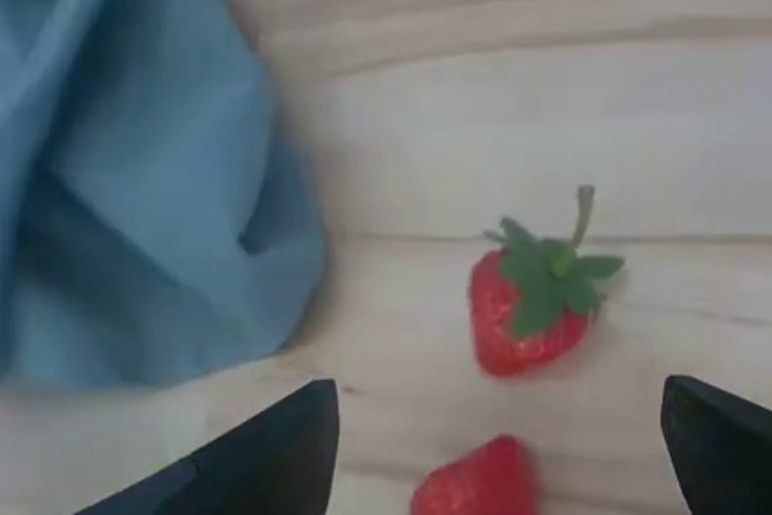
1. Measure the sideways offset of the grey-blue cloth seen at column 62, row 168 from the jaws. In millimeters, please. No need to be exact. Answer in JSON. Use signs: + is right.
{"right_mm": -120}
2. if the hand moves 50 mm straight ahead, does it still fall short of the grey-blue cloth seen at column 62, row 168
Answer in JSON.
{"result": true}
